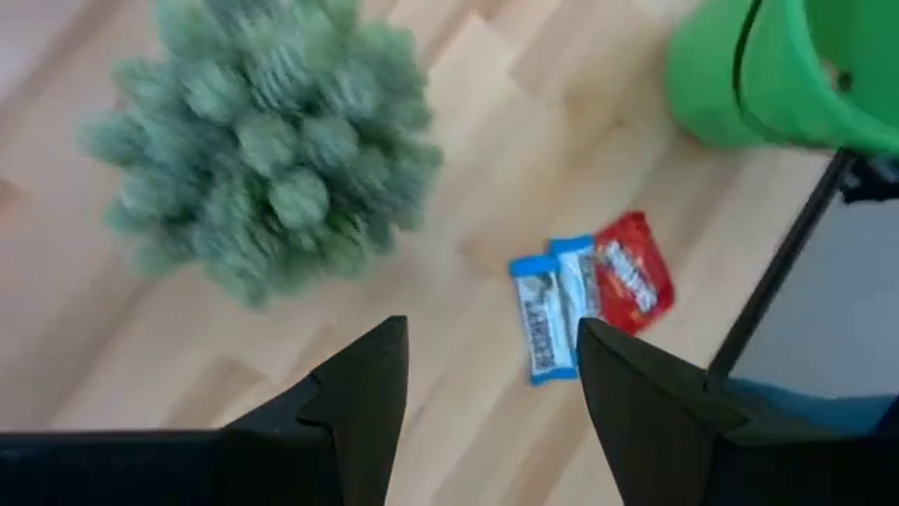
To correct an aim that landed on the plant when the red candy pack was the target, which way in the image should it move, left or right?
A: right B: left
A: right
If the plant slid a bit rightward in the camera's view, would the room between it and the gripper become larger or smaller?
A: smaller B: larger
A: smaller
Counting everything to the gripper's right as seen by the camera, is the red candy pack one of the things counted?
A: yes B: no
A: yes
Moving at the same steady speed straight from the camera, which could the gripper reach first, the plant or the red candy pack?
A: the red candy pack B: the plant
B: the plant
